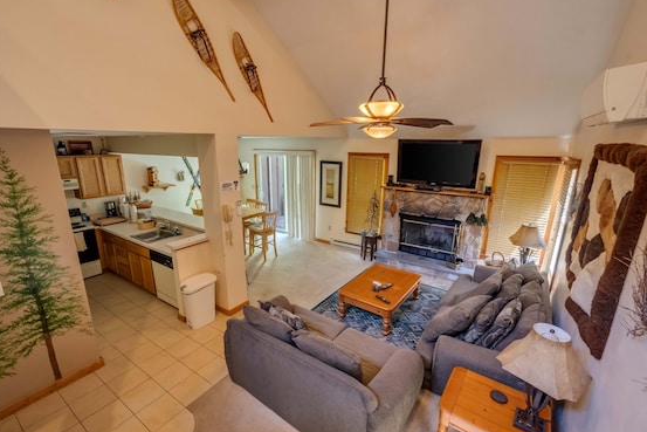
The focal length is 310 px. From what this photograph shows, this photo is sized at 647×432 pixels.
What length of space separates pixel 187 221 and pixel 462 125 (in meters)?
4.39

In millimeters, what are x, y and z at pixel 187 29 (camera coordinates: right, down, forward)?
(-1251, -1703, 2840)

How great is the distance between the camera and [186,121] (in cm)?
301

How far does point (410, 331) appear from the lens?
12.3ft

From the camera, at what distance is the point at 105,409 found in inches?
101

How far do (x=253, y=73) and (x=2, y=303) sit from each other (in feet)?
10.5

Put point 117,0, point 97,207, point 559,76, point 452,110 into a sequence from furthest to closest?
1. point 97,207
2. point 452,110
3. point 559,76
4. point 117,0

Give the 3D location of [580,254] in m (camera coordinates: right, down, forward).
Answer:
(1.91, 0.29, 2.39)

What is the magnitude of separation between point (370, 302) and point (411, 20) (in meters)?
3.02

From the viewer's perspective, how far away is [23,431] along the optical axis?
2.35 metres

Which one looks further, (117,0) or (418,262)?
(418,262)

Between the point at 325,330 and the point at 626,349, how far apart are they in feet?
6.91

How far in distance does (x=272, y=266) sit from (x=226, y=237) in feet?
6.80

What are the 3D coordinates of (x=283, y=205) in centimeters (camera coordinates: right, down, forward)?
(-100, -25, 767)

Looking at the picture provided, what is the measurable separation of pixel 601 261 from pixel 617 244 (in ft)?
1.01

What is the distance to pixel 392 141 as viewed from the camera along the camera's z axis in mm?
5675

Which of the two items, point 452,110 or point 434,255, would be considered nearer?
point 452,110

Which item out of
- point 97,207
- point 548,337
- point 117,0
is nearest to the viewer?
point 548,337

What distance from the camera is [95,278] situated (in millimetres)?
4925

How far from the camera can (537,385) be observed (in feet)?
5.46

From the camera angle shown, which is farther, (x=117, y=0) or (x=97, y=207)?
(x=97, y=207)

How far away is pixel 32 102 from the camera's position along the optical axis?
2.02 m

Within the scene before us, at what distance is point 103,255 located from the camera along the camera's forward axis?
16.7ft
